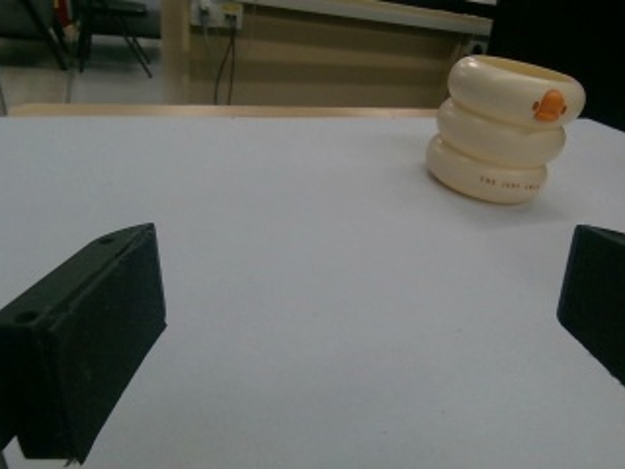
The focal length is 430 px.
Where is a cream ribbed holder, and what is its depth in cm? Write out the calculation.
Location: (512, 102)
Edges: (438, 109), (561, 149)
Size in the image = √((561 - 438)² + (149 - 109)²) = 129 px
Actual size ≈ 9.9 cm
Depth = focal length · actual size / size in the image = 430 · 9.9 / 129 = 33.0 cm
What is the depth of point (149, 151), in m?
0.343
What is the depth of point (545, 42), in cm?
139.3
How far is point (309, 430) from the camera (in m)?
0.158
